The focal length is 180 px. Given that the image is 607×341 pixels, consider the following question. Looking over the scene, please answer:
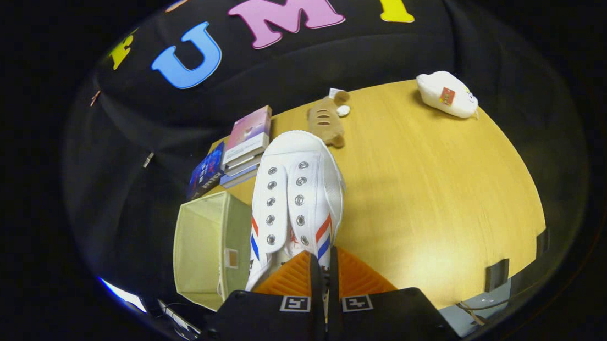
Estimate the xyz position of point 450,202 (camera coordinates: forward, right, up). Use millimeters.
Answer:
(268, 292, -73)

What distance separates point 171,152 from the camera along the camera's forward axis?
3.147 ft

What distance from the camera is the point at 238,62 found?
0.561m

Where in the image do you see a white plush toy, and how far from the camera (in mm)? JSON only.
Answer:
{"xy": [447, 94], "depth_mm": 306}

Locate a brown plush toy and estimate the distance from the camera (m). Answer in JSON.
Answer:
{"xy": [326, 117], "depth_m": 0.504}

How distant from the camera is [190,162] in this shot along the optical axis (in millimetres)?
1055

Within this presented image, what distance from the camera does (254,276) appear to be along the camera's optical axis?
113 millimetres

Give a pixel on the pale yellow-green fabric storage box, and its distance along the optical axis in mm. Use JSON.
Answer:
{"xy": [211, 249], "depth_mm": 404}

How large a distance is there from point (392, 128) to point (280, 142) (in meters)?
0.400

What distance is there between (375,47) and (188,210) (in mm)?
880

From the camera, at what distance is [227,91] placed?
2.251 ft

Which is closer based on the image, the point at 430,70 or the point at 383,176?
the point at 383,176

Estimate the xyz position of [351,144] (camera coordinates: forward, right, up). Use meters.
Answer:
(0.487, 0.131, 0.086)

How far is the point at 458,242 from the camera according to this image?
21.5 centimetres

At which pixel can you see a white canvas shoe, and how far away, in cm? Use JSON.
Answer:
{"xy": [294, 202], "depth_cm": 13.8}

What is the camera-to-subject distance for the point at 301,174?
14.8cm

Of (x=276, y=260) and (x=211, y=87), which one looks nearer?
(x=276, y=260)

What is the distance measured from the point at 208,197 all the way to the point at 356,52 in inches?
28.73

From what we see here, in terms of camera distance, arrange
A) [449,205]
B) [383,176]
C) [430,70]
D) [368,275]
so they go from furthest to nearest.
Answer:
[430,70]
[383,176]
[449,205]
[368,275]

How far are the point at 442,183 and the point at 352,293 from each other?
14.17 inches

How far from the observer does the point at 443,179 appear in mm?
303
